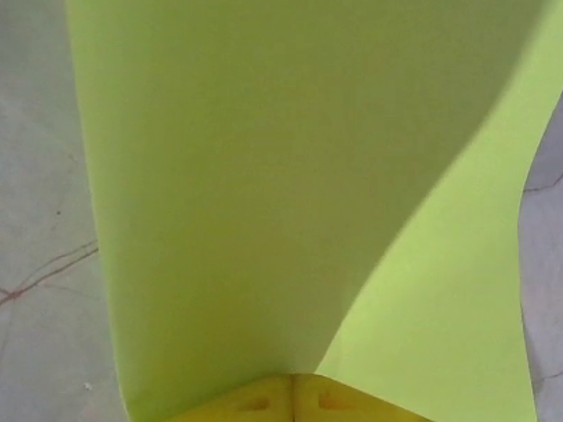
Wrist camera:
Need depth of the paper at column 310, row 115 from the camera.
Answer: The paper at column 310, row 115 sits about 8.6 cm away.
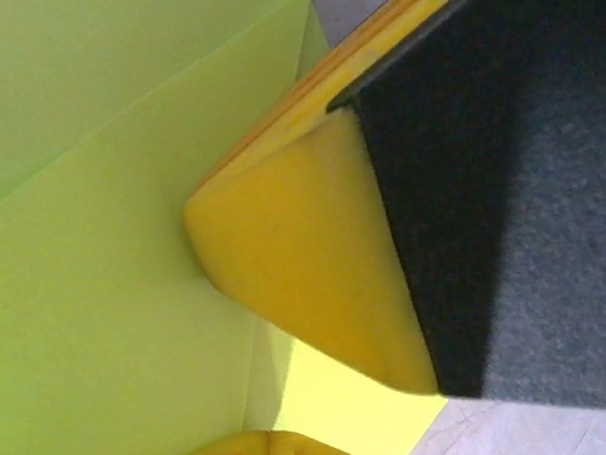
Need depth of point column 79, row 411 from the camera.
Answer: Point column 79, row 411 sits about 6.7 cm away.
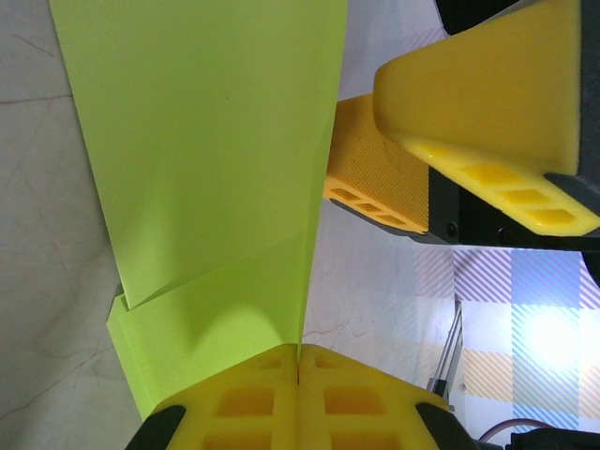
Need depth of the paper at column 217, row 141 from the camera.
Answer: The paper at column 217, row 141 sits about 10.4 cm away.
